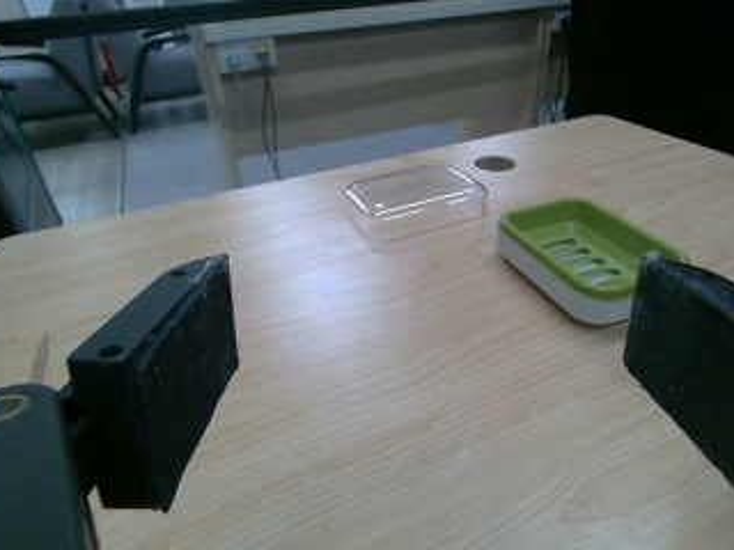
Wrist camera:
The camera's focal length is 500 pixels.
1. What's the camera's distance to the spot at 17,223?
Looks like 46.2 in.
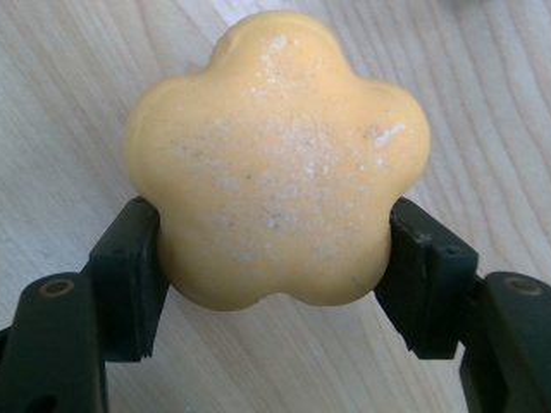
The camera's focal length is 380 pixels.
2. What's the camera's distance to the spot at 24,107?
Looks like 4.2 in.
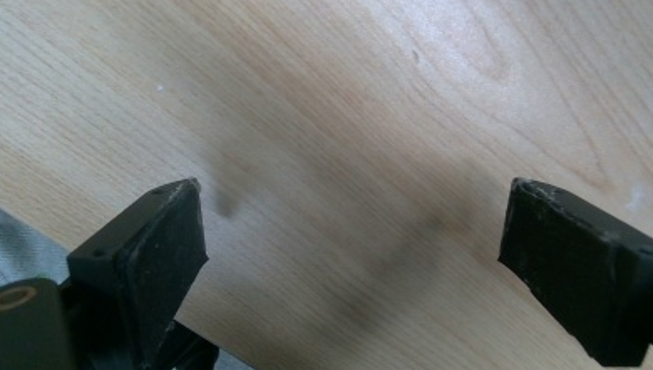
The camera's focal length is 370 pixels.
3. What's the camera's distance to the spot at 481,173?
Looks like 4.0 in.
